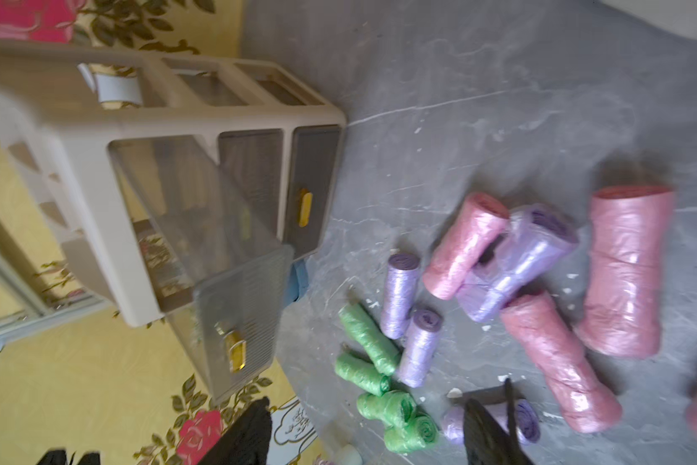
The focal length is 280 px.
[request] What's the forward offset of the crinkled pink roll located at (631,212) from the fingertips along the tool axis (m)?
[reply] Roughly 0.097 m.
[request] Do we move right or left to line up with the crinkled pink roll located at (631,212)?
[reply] Confirmed: right.
